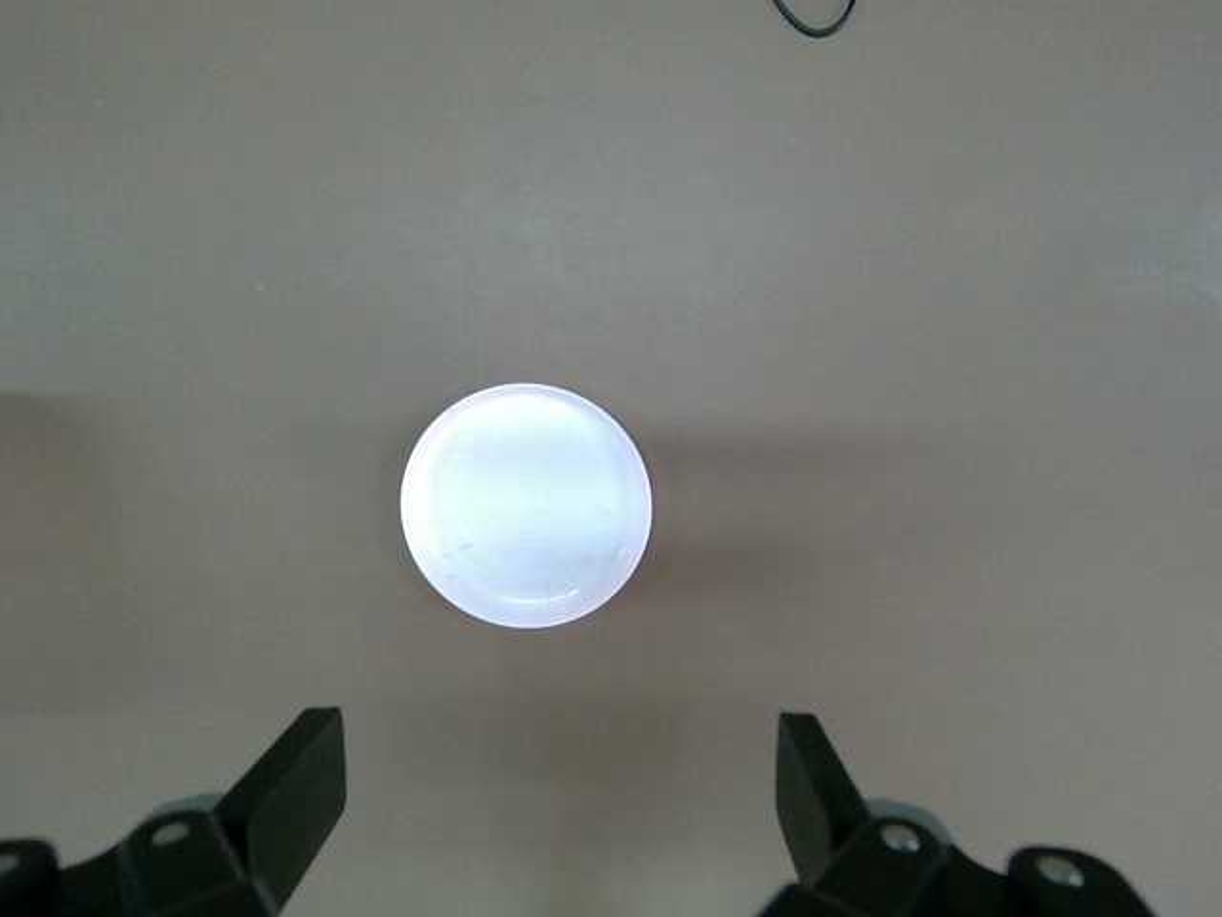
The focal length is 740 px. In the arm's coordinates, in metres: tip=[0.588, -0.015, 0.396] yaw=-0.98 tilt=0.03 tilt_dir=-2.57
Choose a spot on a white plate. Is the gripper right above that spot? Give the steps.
White plate: at (524, 501)
Going straight down, the gripper lands at: (596, 464)
Offset right in the image ≈ -0.055 m
Offset up in the image ≈ -0.028 m
Image right, in the arm's axes = (cos(yaw), sin(yaw)) = (cos(-0.98), sin(-0.98)) = (0.557, -0.830)
Image up, in the arm's axes = (-sin(yaw), cos(yaw)) = (0.830, 0.557)
Move = offset right × image right + offset up × image up = -0.055 × (0.557, -0.830) + (-0.028) × (0.830, 0.557) = (-0.054, 0.030) m
Goal = tip + move = (0.588, -0.015) + (-0.054, 0.030) = (0.534, 0.015) m
Distance to move = √((-0.054)² + 0.030²) = 0.062 m
Lined up (within 0.02 m)? 0.062 ≥ 0.02, so no
